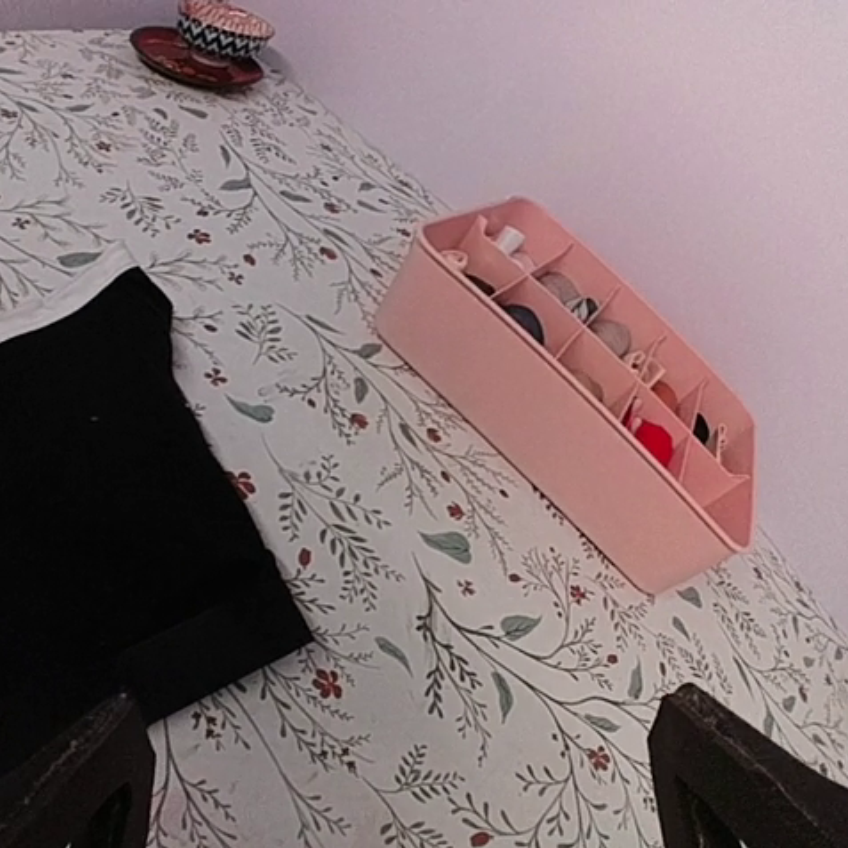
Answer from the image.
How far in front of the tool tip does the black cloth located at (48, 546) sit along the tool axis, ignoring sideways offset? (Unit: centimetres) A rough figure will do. Around 10 cm
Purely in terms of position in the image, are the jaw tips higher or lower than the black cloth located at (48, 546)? Lower
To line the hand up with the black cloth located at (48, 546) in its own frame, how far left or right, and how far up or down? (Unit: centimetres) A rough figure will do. 13 cm to the left / 4 cm down
